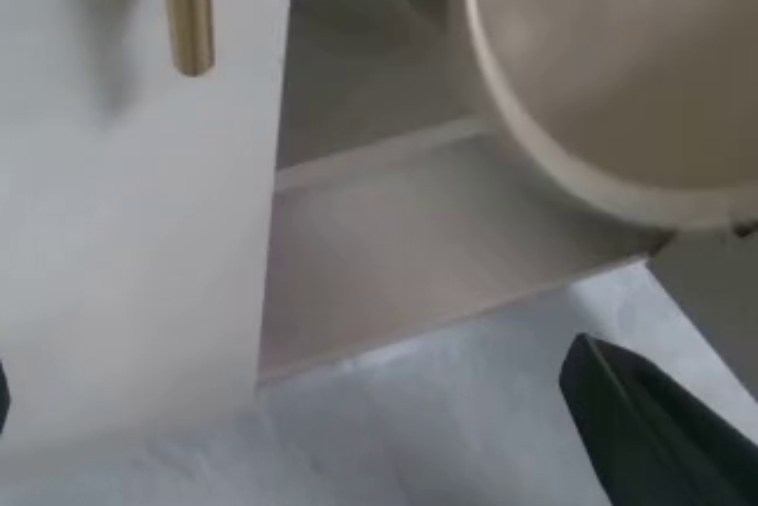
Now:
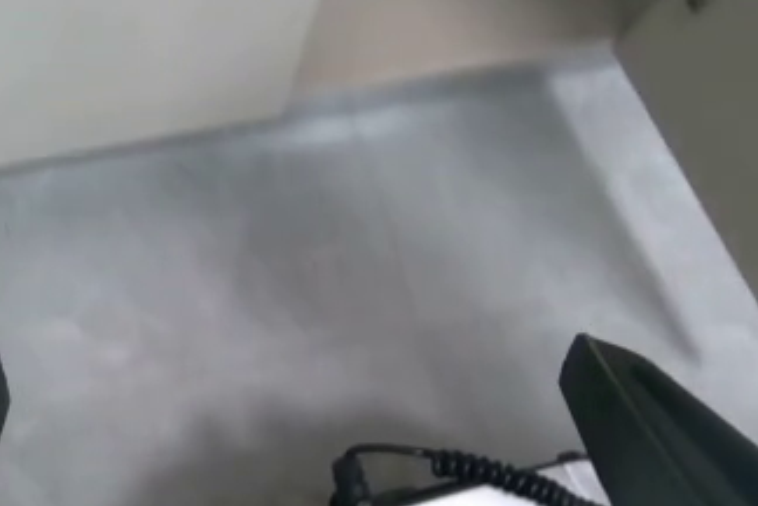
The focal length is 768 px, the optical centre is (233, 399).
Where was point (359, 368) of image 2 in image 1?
out of view
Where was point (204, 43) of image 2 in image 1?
[128, 387]
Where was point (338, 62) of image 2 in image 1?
[312, 338]
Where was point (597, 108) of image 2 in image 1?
[639, 314]
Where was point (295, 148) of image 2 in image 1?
[282, 412]
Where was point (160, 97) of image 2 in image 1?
[93, 430]
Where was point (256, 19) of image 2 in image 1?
[187, 355]
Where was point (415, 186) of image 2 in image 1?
[429, 439]
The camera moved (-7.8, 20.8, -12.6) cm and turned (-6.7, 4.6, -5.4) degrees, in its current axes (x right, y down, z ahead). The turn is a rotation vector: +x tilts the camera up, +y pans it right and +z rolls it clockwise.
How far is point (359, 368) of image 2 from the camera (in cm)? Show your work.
Same point in image 1: out of view, so can't triangulate
Depth by eye ≈ 81.3 cm
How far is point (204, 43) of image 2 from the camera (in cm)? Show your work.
Same point in image 1: (128, 387)
Lens distortion: small
With the camera's turn undone = (128, 387) rotated by (6.7, -4.6, 5.4) degrees = (69, 283)
Disparity in y = 283 - 43 = 240 px
Pixels from centre = 283 - 399 = -116 px
Depth = (focal length * move down - pixels from centre * move ahead) / disparity = (768 * 20.8 - (-116) * (-12.6)) / 240 = (15974.4 - 1461.6) / 240 = 14512.8 / 240 = 60.5 cm
